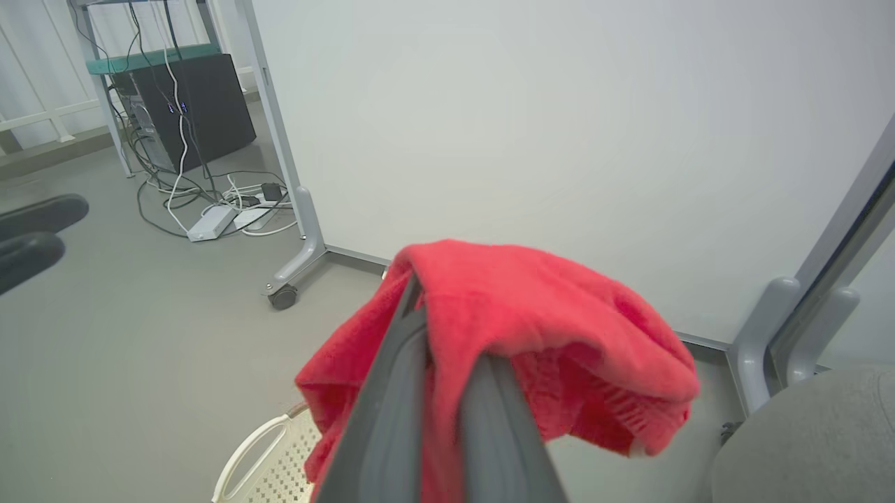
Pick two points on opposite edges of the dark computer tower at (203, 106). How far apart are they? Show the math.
True size ≈ 55.7 cm
Opposite edges: (135, 126), (243, 96)
Size in pixels = sqrt((243 - 135)^2 + (126 - 96)^2) = 112 px
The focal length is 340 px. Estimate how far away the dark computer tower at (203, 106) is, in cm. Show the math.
Depth = focal length * true size / size in pixels = 340 * 55.7 / 112 = 169.1 cm
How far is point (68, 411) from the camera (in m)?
0.622
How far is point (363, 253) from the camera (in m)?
0.877
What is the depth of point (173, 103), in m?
1.395
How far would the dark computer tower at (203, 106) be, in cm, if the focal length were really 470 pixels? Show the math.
Depth = focal length * true size / size in pixels = 470 * 55.7 / 112 = 233.7 cm
